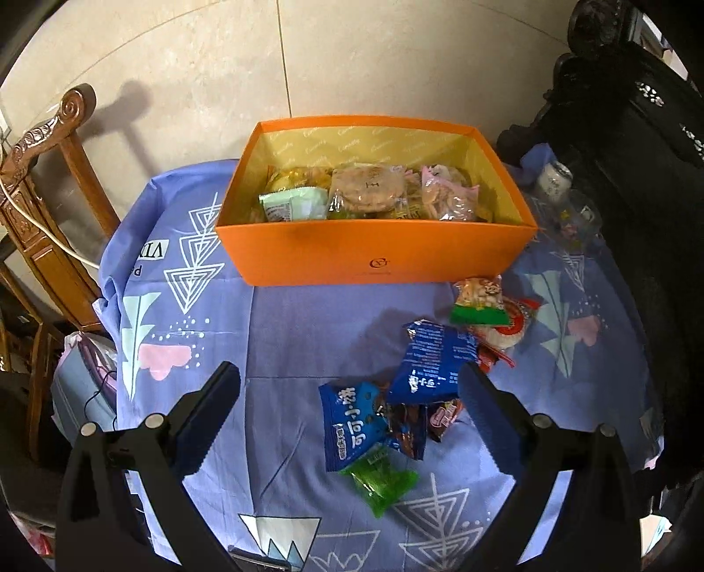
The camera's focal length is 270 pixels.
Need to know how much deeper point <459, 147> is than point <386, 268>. roughly 7.0 centimeters
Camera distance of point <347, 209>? roughly 28.5 centimeters
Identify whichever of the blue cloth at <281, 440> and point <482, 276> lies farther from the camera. point <482, 276>
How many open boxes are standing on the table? One
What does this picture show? Two dark gripper arms reach over a cloth-covered table holding an open box of wrapped snacks, with more colorful packets scattered in front of it.
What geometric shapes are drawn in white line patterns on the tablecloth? Triangles
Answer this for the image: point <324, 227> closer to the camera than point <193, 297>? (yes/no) yes
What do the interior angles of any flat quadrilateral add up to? The interior angles of a flat quadrilateral add up to 360 degrees.
